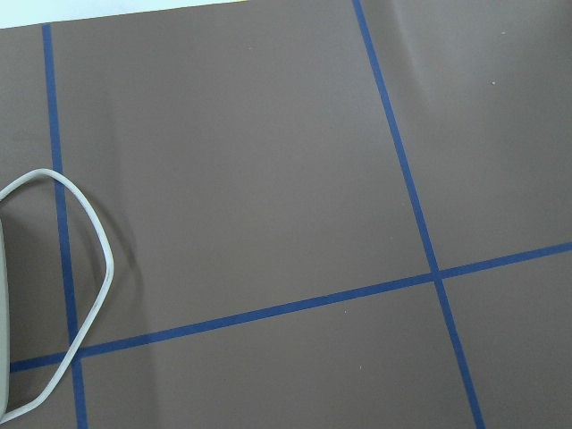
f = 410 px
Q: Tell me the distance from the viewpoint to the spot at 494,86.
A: 21.7 in.
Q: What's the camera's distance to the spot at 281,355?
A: 17.6 in.
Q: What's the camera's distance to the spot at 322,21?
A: 21.6 in.
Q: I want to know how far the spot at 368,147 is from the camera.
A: 20.2 in.
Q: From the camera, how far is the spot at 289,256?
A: 18.6 in.
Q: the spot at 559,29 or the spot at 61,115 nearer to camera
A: The spot at 61,115.
